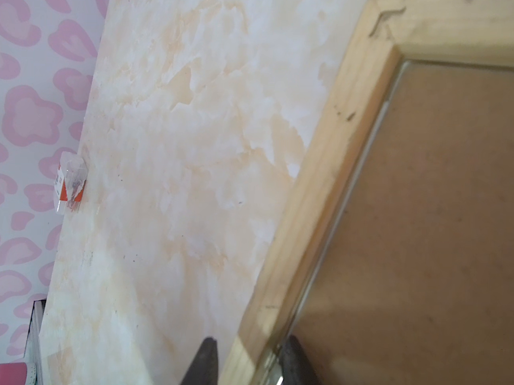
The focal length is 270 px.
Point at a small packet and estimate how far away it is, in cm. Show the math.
Pixel: (71, 171)
Edge pixels: (63, 212), (76, 154)
Span in the image = √((76 - 63)² + (212 - 154)²) = 59 px
True span ≈ 7.6 cm
Distance = focal length × true span / span in the image = 270 × 7.6 / 59 = 34.8 cm
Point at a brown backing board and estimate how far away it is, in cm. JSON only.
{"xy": [461, 329], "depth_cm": 6.5}
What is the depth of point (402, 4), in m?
0.073
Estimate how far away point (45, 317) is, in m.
0.465
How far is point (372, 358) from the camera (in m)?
0.079
